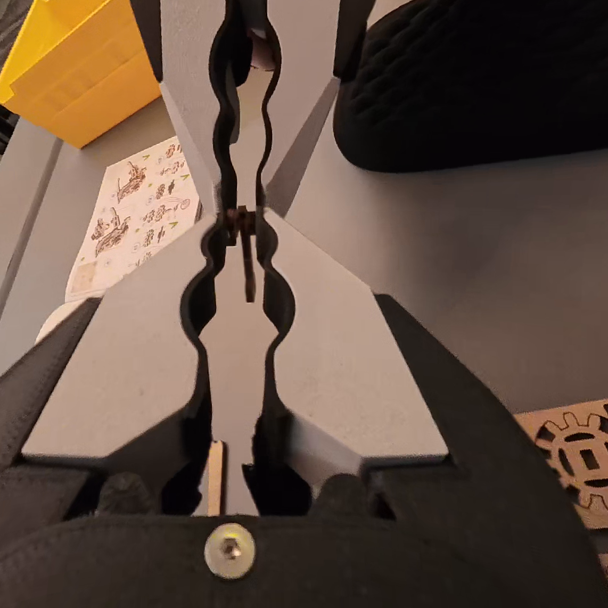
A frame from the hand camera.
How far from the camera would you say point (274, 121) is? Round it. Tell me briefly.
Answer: Point (274, 121) sits 14cm from the camera.
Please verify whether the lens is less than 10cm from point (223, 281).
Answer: No.
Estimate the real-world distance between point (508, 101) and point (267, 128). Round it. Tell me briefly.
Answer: The distance of point (508, 101) from point (267, 128) is about 13cm.
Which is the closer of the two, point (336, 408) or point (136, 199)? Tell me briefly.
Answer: Weighing point (336, 408) against point (136, 199) for camera distance, the nearer is point (336, 408).
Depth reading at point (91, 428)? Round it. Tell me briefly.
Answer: Point (91, 428) lies at roughly 7cm from the camera.
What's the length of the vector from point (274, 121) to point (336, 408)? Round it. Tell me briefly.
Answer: The distance from point (274, 121) to point (336, 408) is 11cm.
